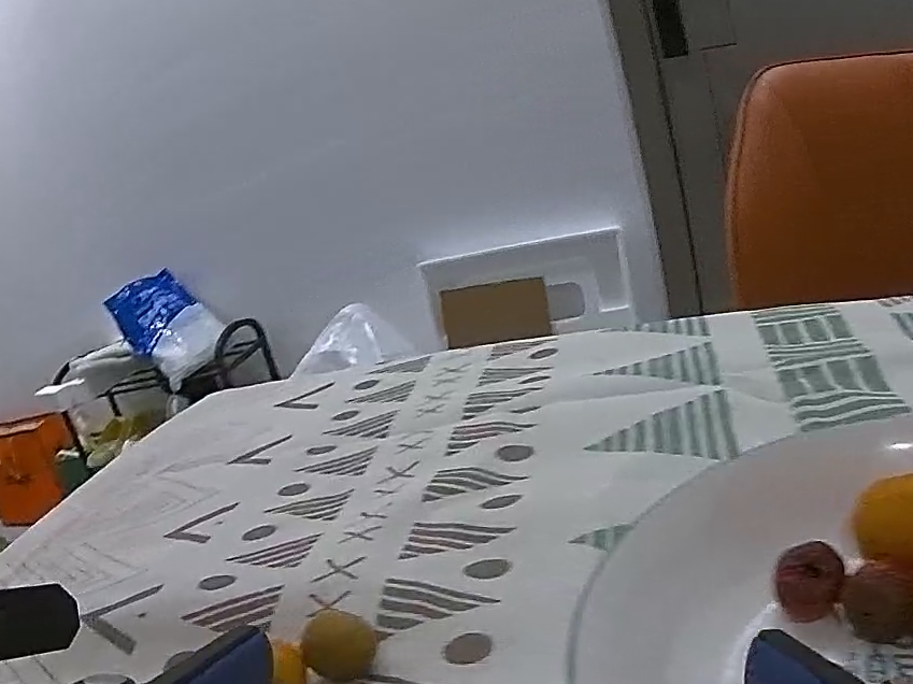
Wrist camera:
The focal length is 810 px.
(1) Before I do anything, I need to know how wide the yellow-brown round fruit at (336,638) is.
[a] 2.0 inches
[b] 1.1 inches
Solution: [b] 1.1 inches
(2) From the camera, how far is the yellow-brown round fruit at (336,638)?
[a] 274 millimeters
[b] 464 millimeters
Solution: [a] 274 millimeters
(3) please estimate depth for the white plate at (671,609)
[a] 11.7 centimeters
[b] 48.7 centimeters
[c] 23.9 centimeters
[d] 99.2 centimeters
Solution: [c] 23.9 centimeters
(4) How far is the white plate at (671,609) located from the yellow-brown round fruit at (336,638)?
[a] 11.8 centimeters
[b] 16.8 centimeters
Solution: [a] 11.8 centimeters
